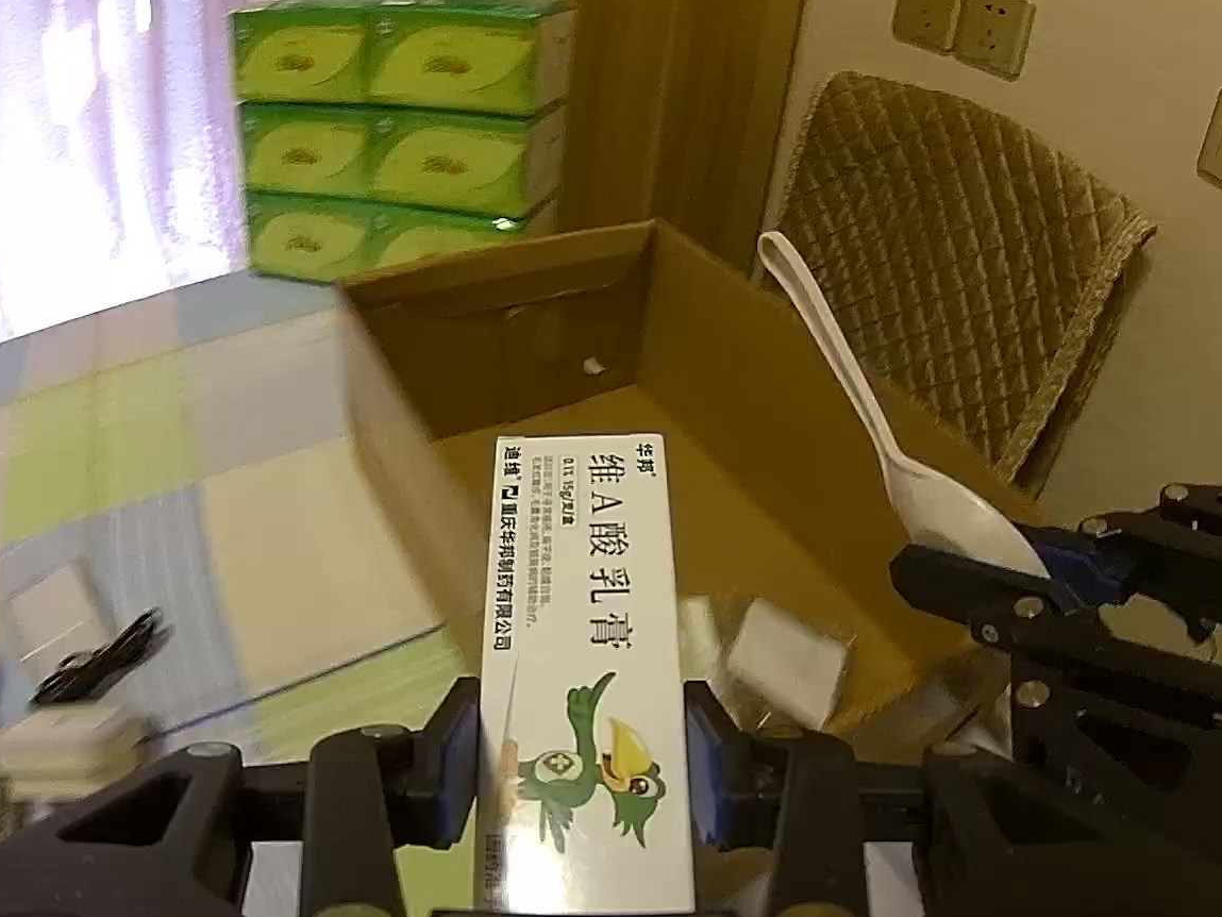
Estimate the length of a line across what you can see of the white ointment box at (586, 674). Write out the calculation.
True span ≈ 3.6 cm
Opposite edges: (480, 677), (680, 673)
Span in pixels = √((680 − 480)² + (677 − 673)²) = 200 px
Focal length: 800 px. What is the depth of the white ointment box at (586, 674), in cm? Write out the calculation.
Distance = focal length × true span ÷ span in pixels = 800 × 3.6 ÷ 200 = 14.4 cm
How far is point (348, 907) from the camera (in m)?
0.06
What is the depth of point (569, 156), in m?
0.80
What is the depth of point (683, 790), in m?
0.13
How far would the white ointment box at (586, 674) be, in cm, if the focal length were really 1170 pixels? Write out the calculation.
Distance = focal length × true span ÷ span in pixels = 1170 × 3.6 ÷ 200 = 21.1 cm
